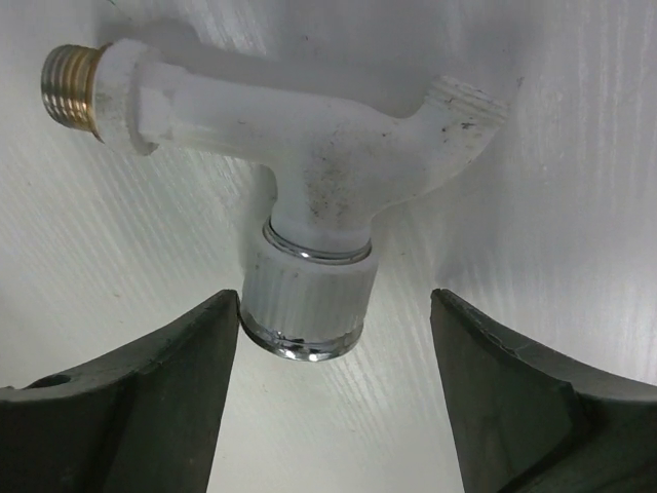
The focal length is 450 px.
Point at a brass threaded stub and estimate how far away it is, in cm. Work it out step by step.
Position in the image: (72, 61)
Endpoints: (69, 127), (74, 45)
Apparent span = sqrt((74 - 69)^2 + (127 - 45)^2) = 82 px
Actual span: about 2.0 cm
Distance = focal length * actual span / apparent span = 450 * 2.0 / 82 = 11.0 cm
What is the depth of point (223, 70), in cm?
11.9
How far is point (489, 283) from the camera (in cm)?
15.2
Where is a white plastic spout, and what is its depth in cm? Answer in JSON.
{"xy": [356, 159], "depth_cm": 10.3}
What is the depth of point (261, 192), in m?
0.139
